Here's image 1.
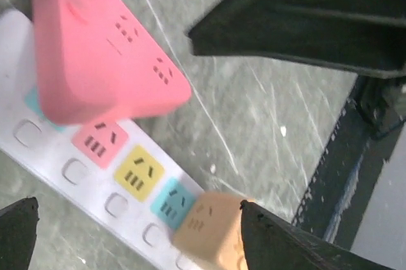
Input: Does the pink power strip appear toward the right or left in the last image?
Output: left
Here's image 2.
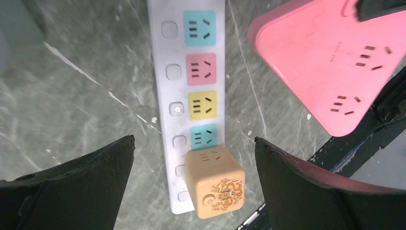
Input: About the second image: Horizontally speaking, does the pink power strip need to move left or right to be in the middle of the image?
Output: left
